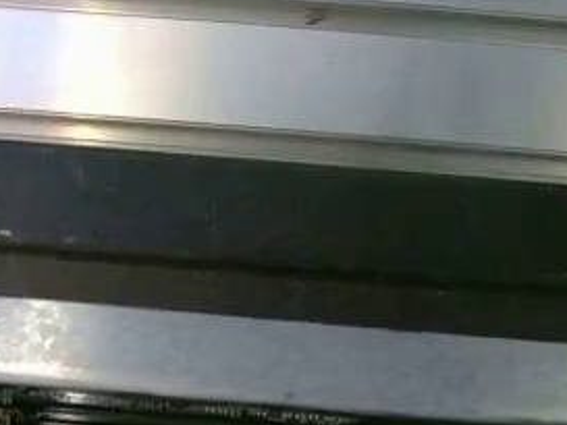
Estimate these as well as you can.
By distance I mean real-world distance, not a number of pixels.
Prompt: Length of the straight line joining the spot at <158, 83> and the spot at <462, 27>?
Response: 0.09 m

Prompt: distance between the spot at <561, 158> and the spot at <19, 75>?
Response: 0.16 m

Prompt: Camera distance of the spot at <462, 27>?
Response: 0.24 m

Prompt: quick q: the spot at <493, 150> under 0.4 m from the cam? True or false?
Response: true

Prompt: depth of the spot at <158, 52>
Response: 0.24 m

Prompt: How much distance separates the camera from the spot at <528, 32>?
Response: 0.24 m

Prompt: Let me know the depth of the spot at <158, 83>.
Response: 0.24 m

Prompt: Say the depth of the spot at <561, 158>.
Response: 0.24 m

